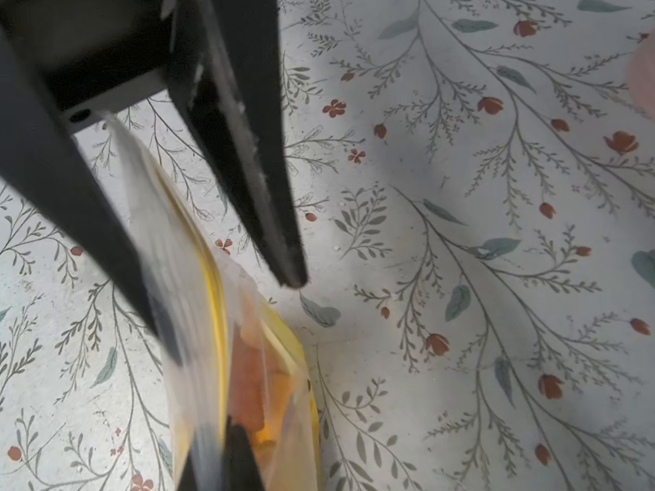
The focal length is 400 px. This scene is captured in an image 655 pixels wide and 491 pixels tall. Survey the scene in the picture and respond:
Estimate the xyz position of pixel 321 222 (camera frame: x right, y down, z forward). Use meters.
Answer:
(-0.007, -0.015, 0.279)

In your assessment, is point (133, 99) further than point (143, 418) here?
No

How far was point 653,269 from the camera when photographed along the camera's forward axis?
265mm

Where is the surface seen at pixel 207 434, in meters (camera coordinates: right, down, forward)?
(-0.024, 0.035, 0.078)

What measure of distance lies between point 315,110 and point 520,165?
0.141 meters

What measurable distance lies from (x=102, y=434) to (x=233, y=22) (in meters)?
0.241

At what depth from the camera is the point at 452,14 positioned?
1.144ft

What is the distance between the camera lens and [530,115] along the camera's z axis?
12.09 inches

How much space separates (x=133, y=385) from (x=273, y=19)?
0.227 metres

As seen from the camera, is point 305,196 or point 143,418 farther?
point 305,196

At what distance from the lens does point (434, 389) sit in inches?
9.43

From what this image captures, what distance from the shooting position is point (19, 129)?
0.064 metres

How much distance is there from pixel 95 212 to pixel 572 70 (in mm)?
341

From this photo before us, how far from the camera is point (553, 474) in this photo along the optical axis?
22.6 centimetres

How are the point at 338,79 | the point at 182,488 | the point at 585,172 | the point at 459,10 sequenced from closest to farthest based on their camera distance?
1. the point at 182,488
2. the point at 585,172
3. the point at 338,79
4. the point at 459,10

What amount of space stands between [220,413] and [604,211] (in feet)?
0.884

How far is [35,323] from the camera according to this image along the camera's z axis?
0.250 meters

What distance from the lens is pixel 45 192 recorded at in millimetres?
69

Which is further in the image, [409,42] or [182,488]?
[409,42]

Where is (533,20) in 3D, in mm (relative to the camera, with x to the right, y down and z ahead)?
(148, -160, 341)

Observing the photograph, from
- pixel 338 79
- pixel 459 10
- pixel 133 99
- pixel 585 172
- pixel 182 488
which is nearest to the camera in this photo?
pixel 182 488

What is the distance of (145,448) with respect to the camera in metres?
0.223

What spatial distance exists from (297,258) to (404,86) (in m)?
0.254
